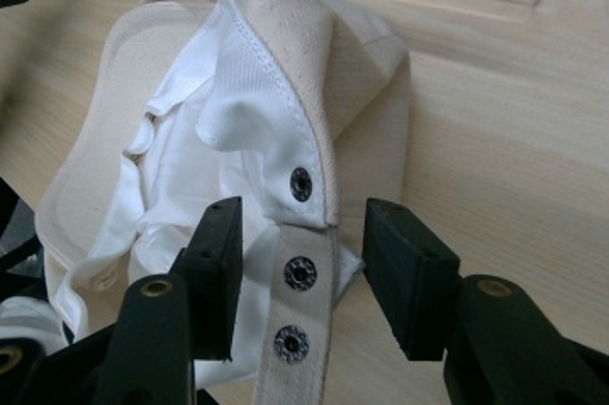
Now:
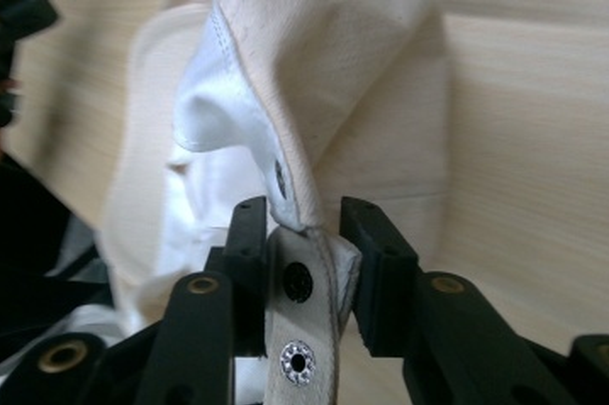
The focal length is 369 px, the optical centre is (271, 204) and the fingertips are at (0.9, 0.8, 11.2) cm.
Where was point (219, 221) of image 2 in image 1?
[166, 215]
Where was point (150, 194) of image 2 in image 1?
[100, 180]
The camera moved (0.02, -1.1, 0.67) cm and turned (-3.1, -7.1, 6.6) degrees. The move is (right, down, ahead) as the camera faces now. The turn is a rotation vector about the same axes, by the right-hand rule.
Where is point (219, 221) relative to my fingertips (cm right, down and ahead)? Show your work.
In image 1: (166, 215)
Lens distortion: small
Corrected for the turn = (166, 215) rotated by (3.1, 7.1, -6.6) degrees = (215, 204)
Shift in y = 204 - 221 = -17 px
Pixels from centre = 204 - 204 = 0 px
Depth = (focal length * move down - pixels from centre * move ahead) / shift = (369 * (-1.1) - 0 * 0.67) / (-17) = (-405.9 - 0) / (-17) = -405.9 / (-17) = 23.9 cm
Right of the camera = (x - centre x) * depth / focal length = (219 - 271) * 23.9 / 369 = -3.4 cm
Down from the camera = (y - centre y) * depth / focal length = (221 - 204) * 23.9 / 369 = 1.1 cm
From the fingertips = (right, down, depth) - fingertips = (-3.4, 1.1, 23.9) - (0.9, 0.8, 11.2) = (-4.3, 0.3, 12.7) cm
Would the fingertips close on that exact spot? no
